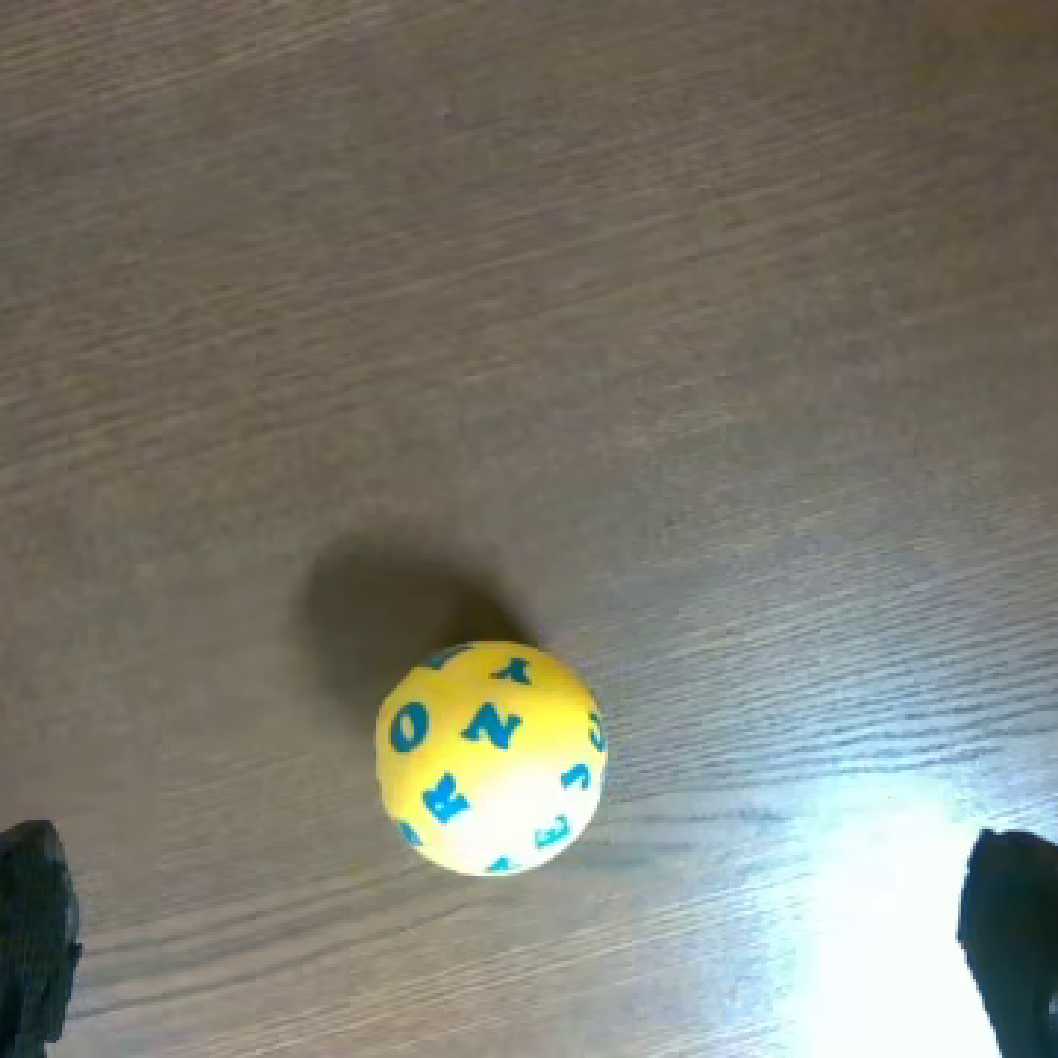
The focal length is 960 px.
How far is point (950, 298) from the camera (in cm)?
30.3
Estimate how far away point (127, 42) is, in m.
0.277
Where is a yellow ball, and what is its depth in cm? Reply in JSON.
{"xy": [489, 724], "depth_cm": 24.8}
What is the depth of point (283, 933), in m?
0.313
